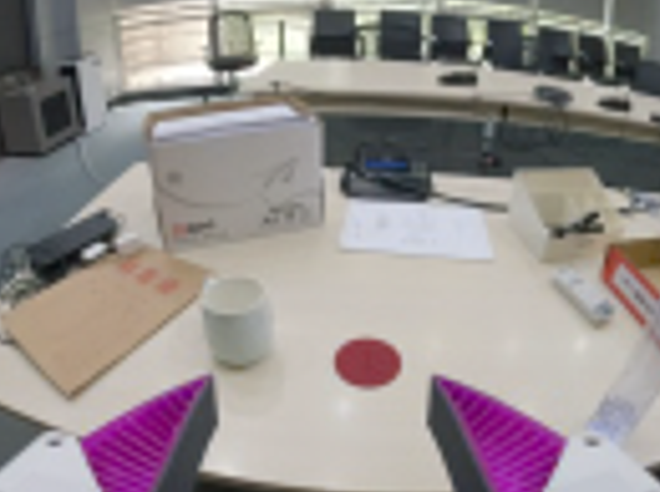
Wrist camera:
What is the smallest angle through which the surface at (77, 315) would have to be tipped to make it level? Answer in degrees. 4°
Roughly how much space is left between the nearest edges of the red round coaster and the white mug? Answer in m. 0.09 m
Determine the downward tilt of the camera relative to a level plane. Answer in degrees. 33°
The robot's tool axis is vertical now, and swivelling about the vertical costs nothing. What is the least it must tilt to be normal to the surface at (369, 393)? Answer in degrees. 0°
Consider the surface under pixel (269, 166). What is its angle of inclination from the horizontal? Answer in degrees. 90°
